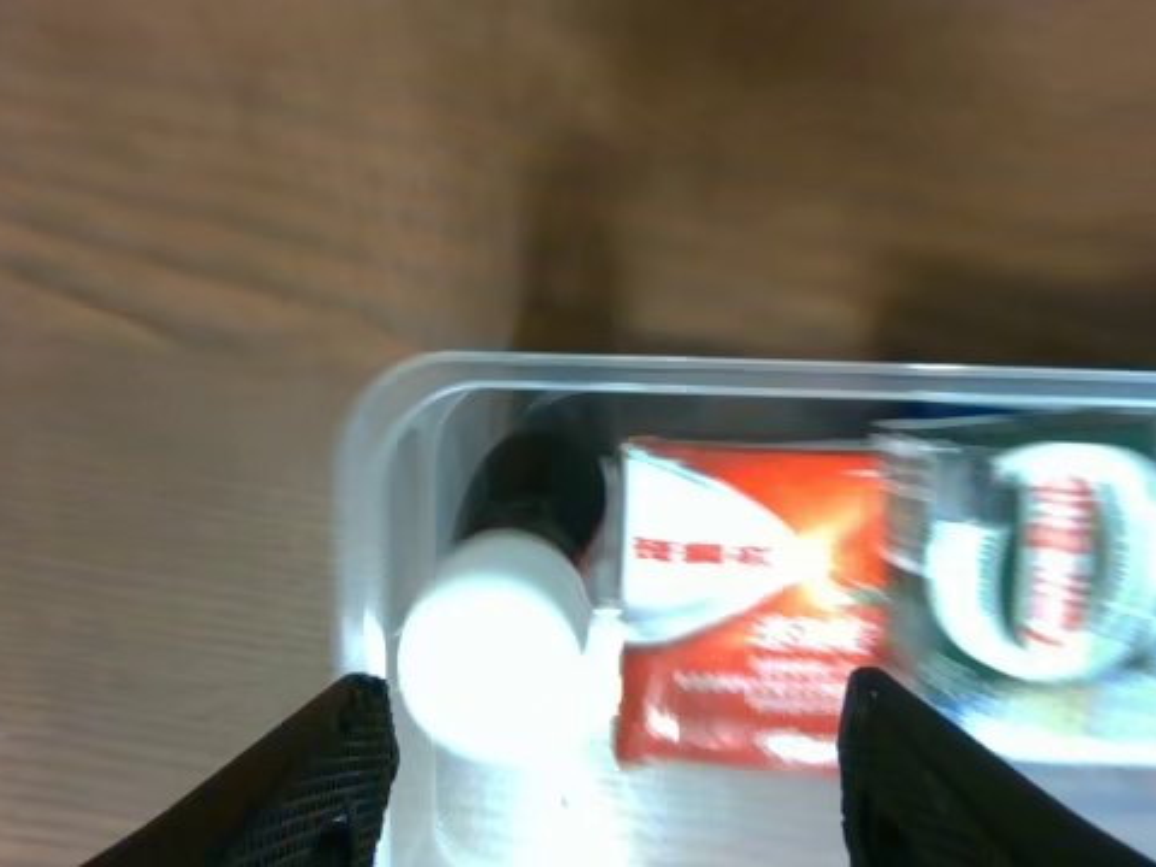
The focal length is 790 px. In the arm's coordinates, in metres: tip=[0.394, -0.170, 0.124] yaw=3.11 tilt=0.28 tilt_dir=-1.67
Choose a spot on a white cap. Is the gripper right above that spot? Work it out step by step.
White cap: pixel (490, 641)
Spot straight below the gripper: (587, 631)
Error right in the picture ≈ -0.015 m
Error up in the picture ≈ -0.001 m
Picture right, in the arm's axes = (cos(yaw), sin(yaw)) = (cos(3.11), sin(3.11)) = (-1.000, 0.032)
Picture up, in the arm's axes = (-sin(yaw), cos(yaw)) = (-0.032, -1.000)
Move = error right · picture right + error up · picture up = -0.015 · (-1.000, 0.032) + (-0.001) · (-0.032, -1.000) = (0.015, 0.001) m
New position = tip + move = (0.394, -0.170) + (0.015, 0.001) = (0.409, -0.169) m
Length of the move = √(0.015² + 0.001²) = 0.015 m
Lined up (within 0.02 m)? 0.015 < 0.02, so yes
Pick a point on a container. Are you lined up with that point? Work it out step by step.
Container: pixel (586, 815)
Spot straight below the gripper: (587, 631)
Error right in the picture ≈ 0.002 m
Error up in the picture ≈ -0.117 m
Picture right, in the arm's axes = (cos(yaw), sin(yaw)) = (cos(3.11), sin(3.11)) = (-1.000, 0.032)
Picture up, in the arm's axes = (-sin(yaw), cos(yaw)) = (-0.032, -1.000)
Move = error right · picture right + error up · picture up = 0.002 · (-1.000, 0.032) + (-0.117) · (-0.032, -1.000) = (0.002, 0.117) m
New position = tip + move = (0.394, -0.170) + (0.002, 0.117) = (0.396, -0.053) m
Length of the move = √(0.002² + 0.117²) = 0.117 m
Lined up (within 0.02 m)? 0.117 ≥ 0.02, so no
